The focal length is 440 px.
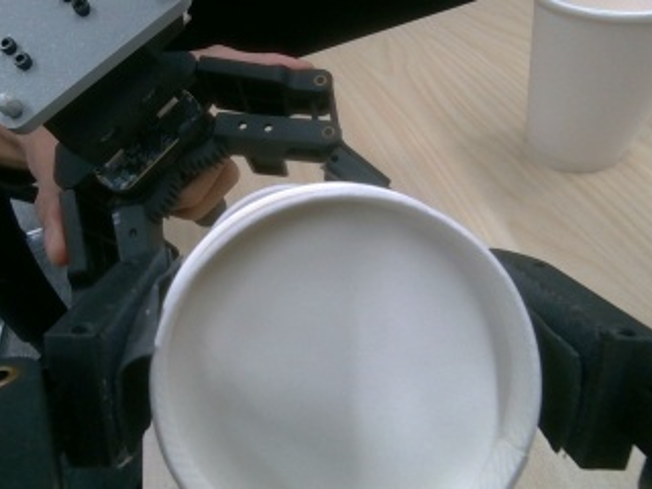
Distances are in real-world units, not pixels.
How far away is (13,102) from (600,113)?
0.930ft

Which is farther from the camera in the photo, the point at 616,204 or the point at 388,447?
the point at 616,204

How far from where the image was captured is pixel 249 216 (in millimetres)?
71

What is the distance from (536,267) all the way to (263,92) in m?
0.140

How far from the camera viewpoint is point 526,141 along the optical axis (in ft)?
1.027

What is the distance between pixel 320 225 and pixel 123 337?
0.121 feet

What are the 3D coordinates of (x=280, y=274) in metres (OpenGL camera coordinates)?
(-0.008, -0.005, -0.075)

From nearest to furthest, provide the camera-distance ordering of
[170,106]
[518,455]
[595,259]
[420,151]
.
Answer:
[518,455], [170,106], [595,259], [420,151]

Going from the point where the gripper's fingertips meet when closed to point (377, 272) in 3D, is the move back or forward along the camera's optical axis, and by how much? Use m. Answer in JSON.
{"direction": "back", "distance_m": 0.036}

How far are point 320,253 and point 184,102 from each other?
130 mm

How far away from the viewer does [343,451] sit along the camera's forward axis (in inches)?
3.03

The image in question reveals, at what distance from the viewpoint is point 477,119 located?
34.8 cm

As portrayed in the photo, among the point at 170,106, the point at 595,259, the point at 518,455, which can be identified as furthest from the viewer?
the point at 595,259

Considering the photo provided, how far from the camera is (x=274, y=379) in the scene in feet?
0.248

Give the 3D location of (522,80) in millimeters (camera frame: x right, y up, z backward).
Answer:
(156, 131, -368)

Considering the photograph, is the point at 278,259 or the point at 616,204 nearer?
the point at 278,259

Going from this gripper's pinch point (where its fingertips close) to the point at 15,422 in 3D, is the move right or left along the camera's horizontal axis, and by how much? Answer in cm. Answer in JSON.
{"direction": "left", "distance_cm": 3.5}

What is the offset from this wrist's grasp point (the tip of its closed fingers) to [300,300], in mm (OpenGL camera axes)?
(-3, -3, 37)

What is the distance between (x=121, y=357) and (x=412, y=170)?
283mm

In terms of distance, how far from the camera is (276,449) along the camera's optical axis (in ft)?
0.248

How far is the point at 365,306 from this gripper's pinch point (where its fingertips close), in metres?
0.037

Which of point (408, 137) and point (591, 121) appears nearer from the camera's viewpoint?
point (591, 121)

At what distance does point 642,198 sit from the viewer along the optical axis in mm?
279

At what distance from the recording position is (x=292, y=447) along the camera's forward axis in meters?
0.076

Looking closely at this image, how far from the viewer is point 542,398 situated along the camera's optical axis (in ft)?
0.267

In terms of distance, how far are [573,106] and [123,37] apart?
0.792 ft

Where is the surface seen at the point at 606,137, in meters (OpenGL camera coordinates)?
(0.163, 0.063, -0.274)
